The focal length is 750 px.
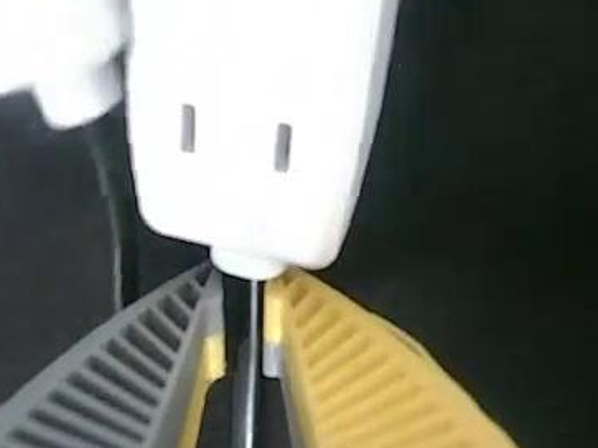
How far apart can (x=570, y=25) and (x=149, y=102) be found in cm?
5.4

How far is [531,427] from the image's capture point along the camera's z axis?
0.12m

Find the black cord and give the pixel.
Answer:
(241,435)

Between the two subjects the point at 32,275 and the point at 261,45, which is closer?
the point at 261,45

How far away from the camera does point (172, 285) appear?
0.11m

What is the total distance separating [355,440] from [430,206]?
0.04 meters

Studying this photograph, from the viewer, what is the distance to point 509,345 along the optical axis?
0.12m

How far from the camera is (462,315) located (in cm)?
11.5

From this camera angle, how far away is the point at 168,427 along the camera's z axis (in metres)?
0.10

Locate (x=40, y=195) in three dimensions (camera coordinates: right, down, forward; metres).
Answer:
(-0.037, -0.004, 0.106)

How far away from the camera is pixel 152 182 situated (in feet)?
0.32

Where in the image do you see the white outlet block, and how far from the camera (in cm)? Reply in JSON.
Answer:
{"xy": [262, 40], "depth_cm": 8.3}

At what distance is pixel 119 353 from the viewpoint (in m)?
0.10

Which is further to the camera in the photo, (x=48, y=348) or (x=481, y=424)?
(x=48, y=348)

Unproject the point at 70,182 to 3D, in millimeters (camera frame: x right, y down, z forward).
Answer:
(-33, -6, 105)

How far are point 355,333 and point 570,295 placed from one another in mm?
35

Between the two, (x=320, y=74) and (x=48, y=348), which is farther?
(x=48, y=348)

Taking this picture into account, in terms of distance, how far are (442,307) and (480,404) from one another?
0.063 ft

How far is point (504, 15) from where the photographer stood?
95 mm
